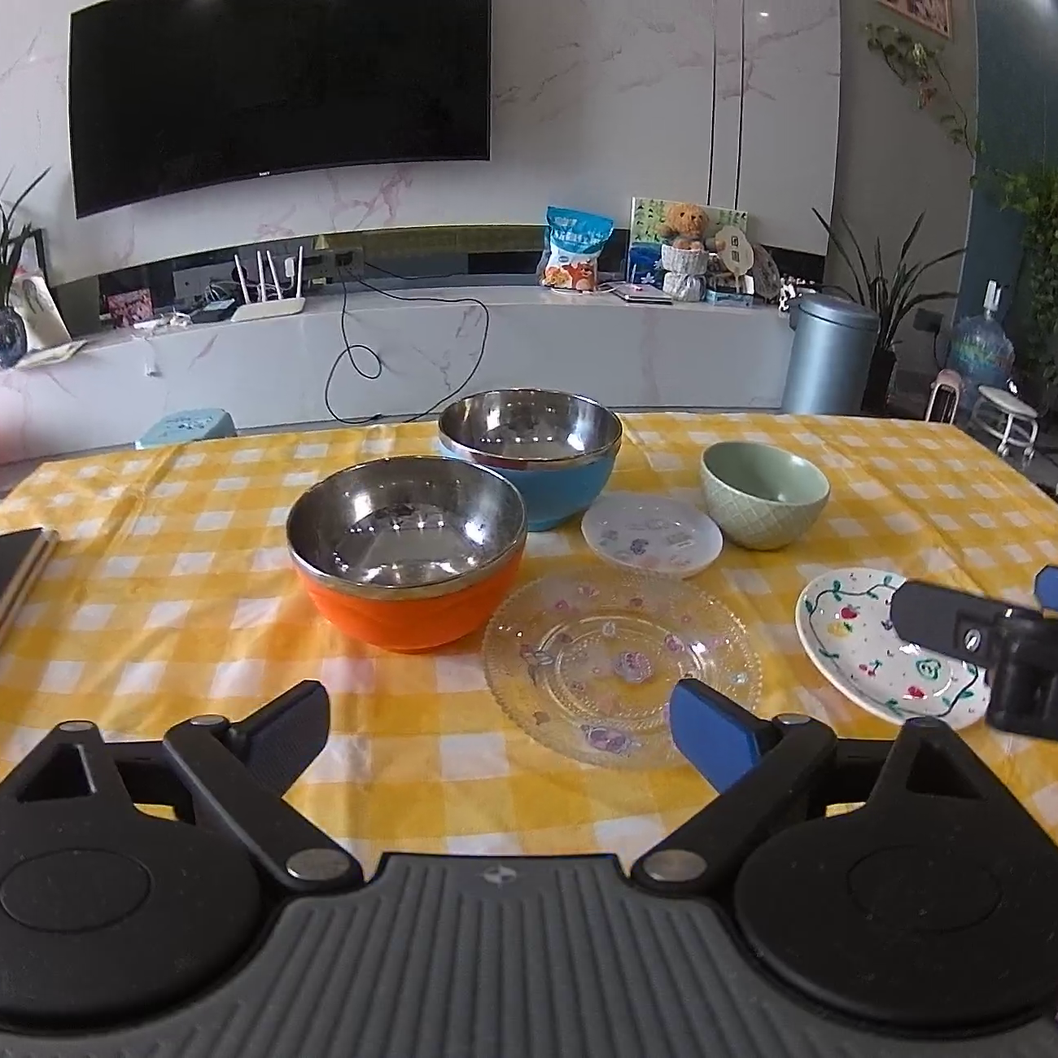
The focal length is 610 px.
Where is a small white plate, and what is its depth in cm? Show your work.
Location: (653, 534)
Edges: (582, 521), (722, 545)
Span in the image = sqrt((722 - 582)**2 + (545 - 521)**2) = 142 px
True span ~ 10.0 cm
Distance = focal length * true span / span in the image = 610 * 10.0 / 142 = 43.0 cm
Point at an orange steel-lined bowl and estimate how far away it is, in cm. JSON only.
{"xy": [408, 562], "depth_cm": 34.1}
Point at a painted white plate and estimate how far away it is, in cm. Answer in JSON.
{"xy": [875, 648], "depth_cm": 31.9}
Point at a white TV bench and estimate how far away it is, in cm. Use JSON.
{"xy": [415, 359], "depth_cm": 153.6}
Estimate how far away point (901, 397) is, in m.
1.83
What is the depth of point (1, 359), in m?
1.35
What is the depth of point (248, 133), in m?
1.26
